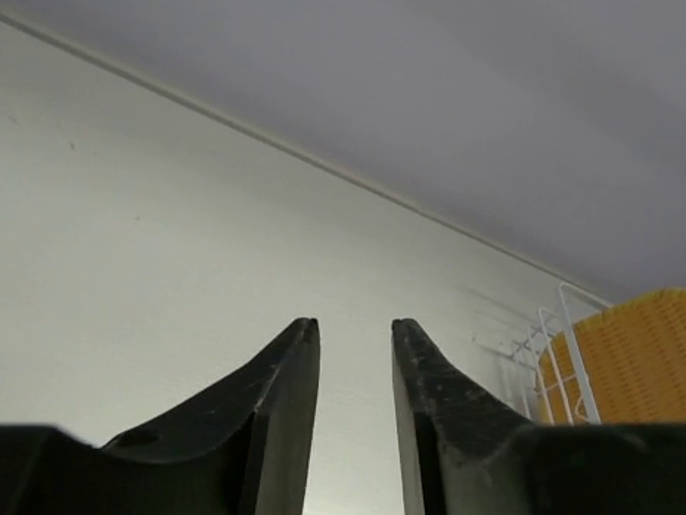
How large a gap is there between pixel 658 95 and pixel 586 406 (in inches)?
15.88

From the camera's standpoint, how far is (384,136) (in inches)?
28.92

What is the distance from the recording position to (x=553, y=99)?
0.701 m

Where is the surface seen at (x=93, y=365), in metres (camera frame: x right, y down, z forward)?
(-0.170, 0.074, 0.402)

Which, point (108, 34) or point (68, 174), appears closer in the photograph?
point (68, 174)

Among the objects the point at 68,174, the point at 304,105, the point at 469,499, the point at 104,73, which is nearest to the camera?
the point at 469,499

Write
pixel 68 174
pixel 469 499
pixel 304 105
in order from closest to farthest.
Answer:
pixel 469 499 < pixel 68 174 < pixel 304 105

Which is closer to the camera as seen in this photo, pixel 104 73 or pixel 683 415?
pixel 683 415

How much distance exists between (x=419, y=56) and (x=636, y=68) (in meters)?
0.264

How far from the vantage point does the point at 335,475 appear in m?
0.445

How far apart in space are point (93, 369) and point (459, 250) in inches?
20.00

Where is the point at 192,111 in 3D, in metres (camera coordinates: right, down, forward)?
(-0.168, -0.164, 0.659)

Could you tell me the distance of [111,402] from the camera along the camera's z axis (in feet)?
1.283

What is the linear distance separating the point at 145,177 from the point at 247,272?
0.428ft

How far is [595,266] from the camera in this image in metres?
0.906

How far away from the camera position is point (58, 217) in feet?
1.530

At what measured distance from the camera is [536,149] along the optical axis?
751 mm

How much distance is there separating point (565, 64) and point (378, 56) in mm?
223

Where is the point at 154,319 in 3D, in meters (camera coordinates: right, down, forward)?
(-0.145, 0.048, 0.452)

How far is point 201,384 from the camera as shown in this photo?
0.437 meters

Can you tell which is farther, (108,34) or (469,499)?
(108,34)

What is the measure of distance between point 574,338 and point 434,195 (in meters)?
0.288

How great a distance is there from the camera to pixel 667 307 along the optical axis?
555 mm
